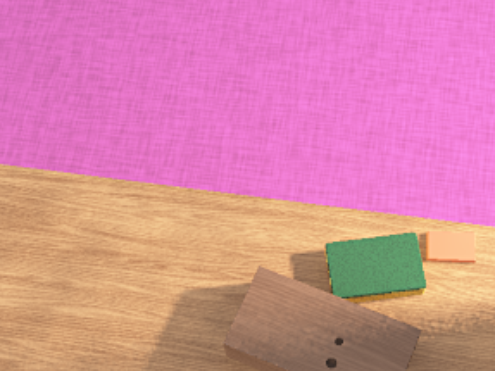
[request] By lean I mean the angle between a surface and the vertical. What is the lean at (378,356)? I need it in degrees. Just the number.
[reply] 90
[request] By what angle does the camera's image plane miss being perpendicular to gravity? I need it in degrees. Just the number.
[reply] 27
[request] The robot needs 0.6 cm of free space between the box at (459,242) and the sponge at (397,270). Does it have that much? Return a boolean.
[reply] true
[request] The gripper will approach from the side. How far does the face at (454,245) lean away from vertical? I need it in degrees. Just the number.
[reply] 90
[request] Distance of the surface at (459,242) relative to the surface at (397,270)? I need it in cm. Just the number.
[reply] 8.8
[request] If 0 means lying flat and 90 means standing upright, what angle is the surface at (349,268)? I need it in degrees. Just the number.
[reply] 0
